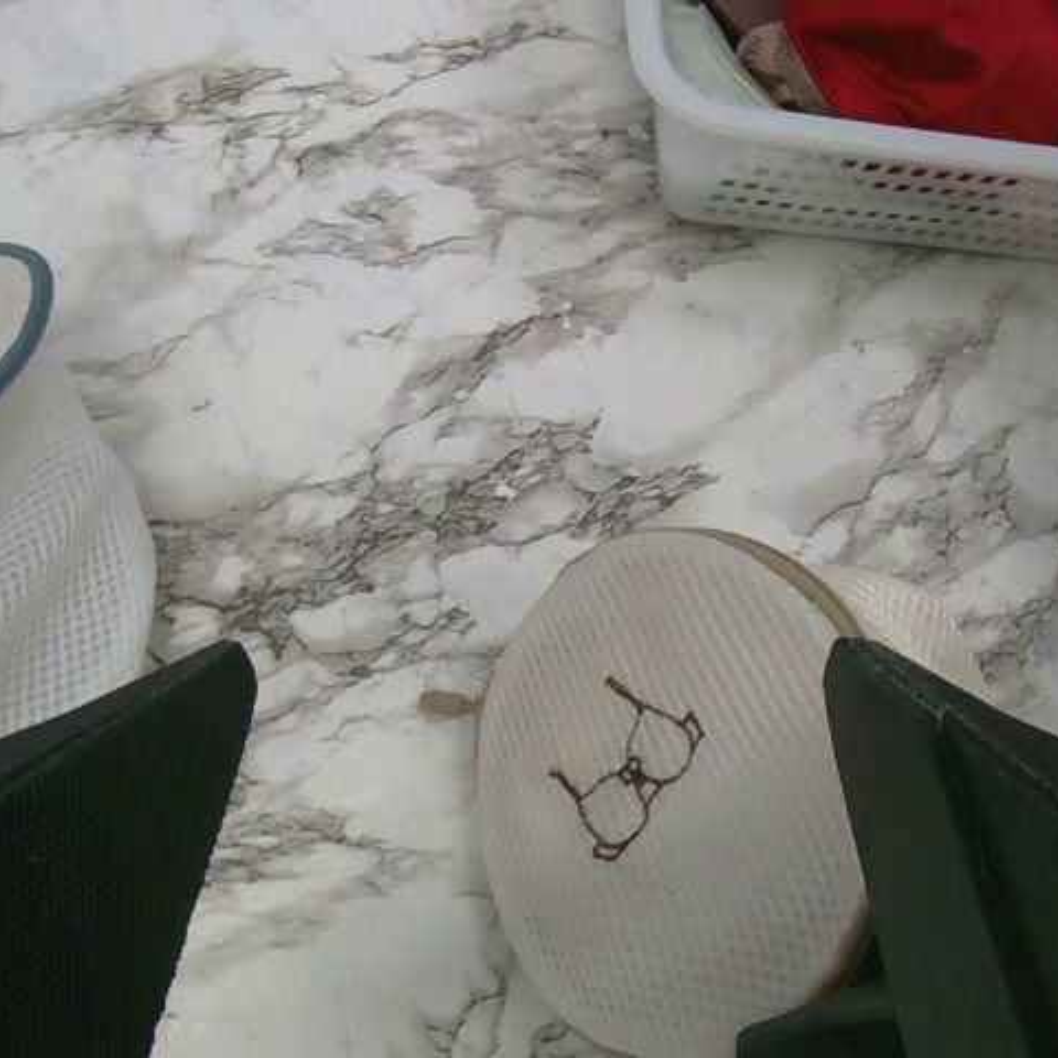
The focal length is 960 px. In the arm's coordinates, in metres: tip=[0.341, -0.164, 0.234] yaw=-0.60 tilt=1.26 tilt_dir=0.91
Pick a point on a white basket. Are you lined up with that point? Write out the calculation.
White basket: pixel (964, 186)
Where the gripper would land if it went straight down: (456, 808)
Error right in the image ≈ 0.198 m
Error up in the image ≈ 0.248 m
Image right, in the arm's axes = (cos(yaw), sin(yaw)) = (cos(-0.60), sin(-0.60)) = (0.825, -0.565)
Image up, in the arm's axes = (-sin(yaw), cos(yaw)) = (0.565, 0.825)
Move = error right × image right + error up × image up = 0.198 × (0.825, -0.565) + 0.248 × (0.565, 0.825) = (0.303, 0.093) m
Target = tip + move = (0.341, -0.164) + (0.303, 0.093) = (0.644, -0.071) m
Length of the move = √(0.303² + 0.093²) = 0.317 m
Lined up (within 0.02 m)? 0.317 ≥ 0.02, so no
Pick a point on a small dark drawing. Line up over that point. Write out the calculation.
Small dark drawing: pixel (624, 776)
Where the gripper would land if it went straight down: (456, 808)
Error right in the image ≈ 0.047 m
Error up in the image ≈ 0.003 m
Image right, in the arm's axes = (cos(yaw), sin(yaw)) = (cos(-0.60), sin(-0.60)) = (0.825, -0.565)
Image up, in the arm's axes = (-sin(yaw), cos(yaw)) = (0.565, 0.825)
Move = error right × image right + error up × image up = 0.047 × (0.825, -0.565) + 0.003 × (0.565, 0.825) = (0.040, -0.024) m
Target = tip + move = (0.341, -0.164) + (0.040, -0.024) = (0.381, -0.188) m
Length of the move = √(0.040² + (-0.024)²) = 0.047 m
Lined up before the move (within 0.02 m)? 0.047 ≥ 0.02, so no
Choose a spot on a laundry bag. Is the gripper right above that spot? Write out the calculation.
Laundry bag: pixel (666, 838)
Where the gripper would land if it went straight down: (456, 808)
Error right in the image ≈ 0.057 m
Error up in the image ≈ -0.016 m
Image right, in the arm's axes = (cos(yaw), sin(yaw)) = (cos(-0.60), sin(-0.60)) = (0.825, -0.565)
Image up, in the arm's axes = (-sin(yaw), cos(yaw)) = (0.565, 0.825)
Move = error right × image right + error up × image up = 0.057 × (0.825, -0.565) + (-0.016) × (0.565, 0.825) = (0.038, -0.045) m
Target = tip + move = (0.341, -0.164) + (0.038, -0.045) = (0.379, -0.209) m
Length of the move = √(0.038² + (-0.045)²) = 0.059 m
Lined up (within 0.02 m)? 0.059 ≥ 0.02, so no
